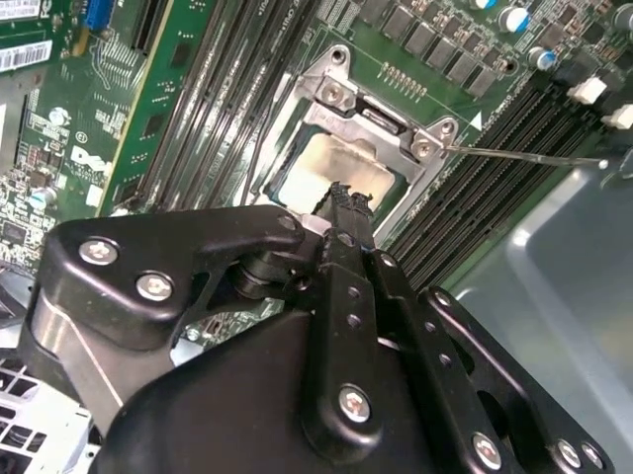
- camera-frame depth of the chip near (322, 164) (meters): 0.173
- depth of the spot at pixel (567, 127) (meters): 0.165
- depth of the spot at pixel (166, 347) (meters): 0.070
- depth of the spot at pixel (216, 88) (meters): 0.161
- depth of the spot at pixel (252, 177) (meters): 0.183
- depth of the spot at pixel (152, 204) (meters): 0.188
